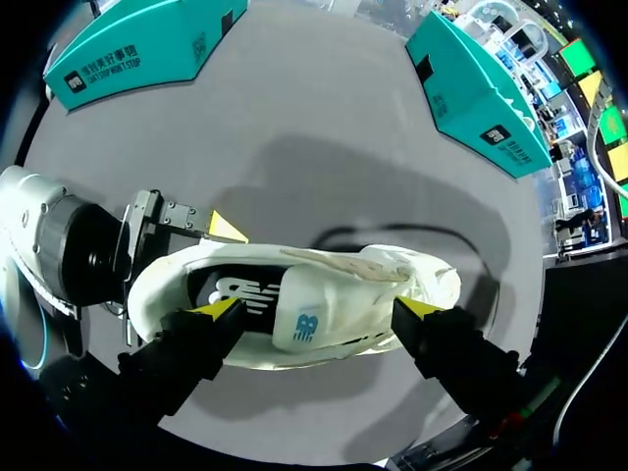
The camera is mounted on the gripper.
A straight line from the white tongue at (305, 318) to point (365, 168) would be 189 mm long.
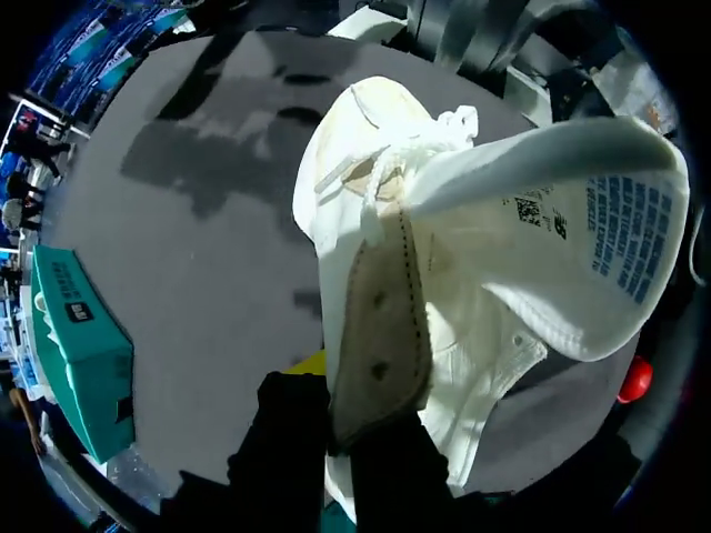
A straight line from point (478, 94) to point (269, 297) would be 400 mm long.
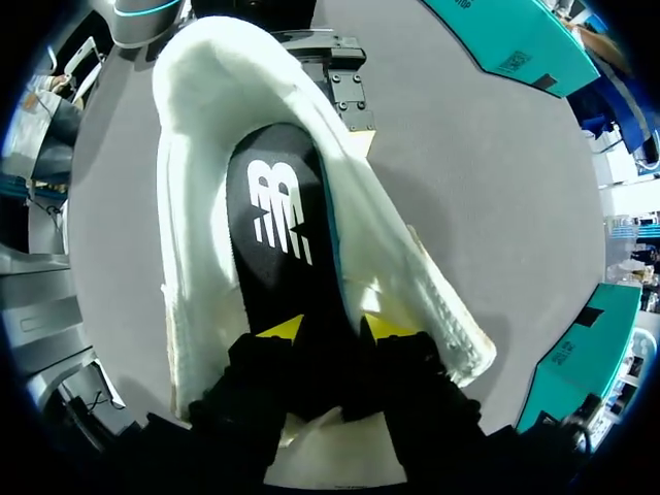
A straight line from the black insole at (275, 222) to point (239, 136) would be 54 mm long.
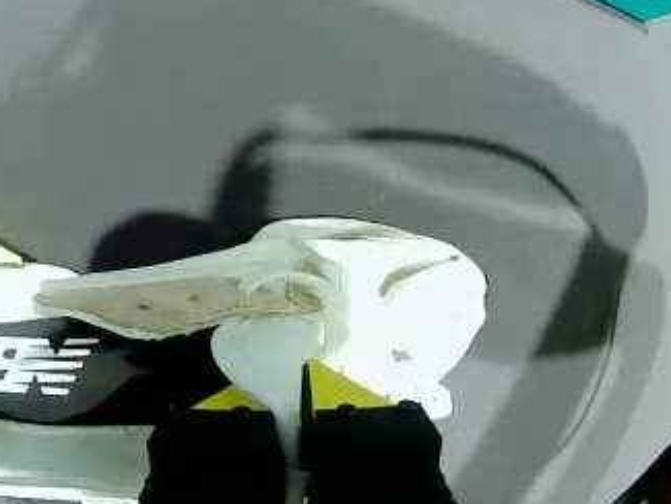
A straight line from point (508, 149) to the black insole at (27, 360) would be 318 mm long.
